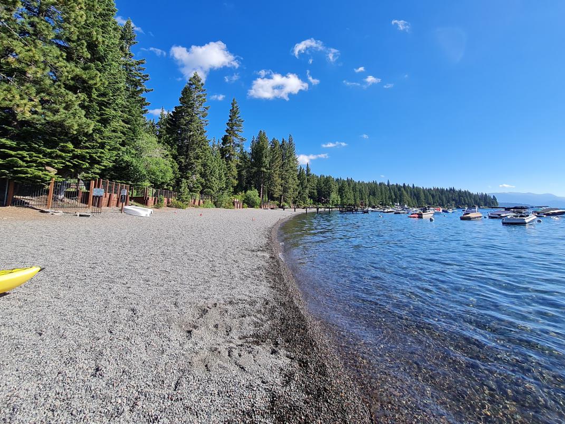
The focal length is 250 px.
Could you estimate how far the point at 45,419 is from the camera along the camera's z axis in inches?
99.6

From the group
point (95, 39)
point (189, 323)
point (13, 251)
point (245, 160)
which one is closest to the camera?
point (189, 323)

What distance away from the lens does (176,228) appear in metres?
16.5

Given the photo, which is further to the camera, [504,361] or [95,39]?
[95,39]

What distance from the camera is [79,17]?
14920 mm

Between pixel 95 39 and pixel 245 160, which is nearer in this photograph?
pixel 95 39

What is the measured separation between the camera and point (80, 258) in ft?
26.9

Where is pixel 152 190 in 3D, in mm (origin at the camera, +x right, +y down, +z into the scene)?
(-17010, -2885, 33102)

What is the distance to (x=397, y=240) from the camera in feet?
62.9

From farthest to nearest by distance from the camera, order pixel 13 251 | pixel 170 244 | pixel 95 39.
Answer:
pixel 95 39 → pixel 170 244 → pixel 13 251

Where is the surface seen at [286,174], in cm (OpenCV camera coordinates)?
(142, -1098, 7226)

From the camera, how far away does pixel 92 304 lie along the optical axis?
518 centimetres

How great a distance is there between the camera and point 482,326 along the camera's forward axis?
17.8ft

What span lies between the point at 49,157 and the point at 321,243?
19877 millimetres

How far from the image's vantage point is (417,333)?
203 inches

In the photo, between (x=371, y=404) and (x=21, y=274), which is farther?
(x=21, y=274)

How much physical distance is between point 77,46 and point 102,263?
19.1 m

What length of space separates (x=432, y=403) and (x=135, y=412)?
12.3ft

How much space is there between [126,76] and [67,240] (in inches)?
1024

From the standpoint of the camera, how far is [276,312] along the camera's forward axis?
5.63 metres

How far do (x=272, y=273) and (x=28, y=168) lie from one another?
59.1 ft

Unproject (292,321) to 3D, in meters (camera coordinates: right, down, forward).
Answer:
(0.23, 2.39, 5.31)

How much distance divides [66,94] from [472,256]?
83.6 ft
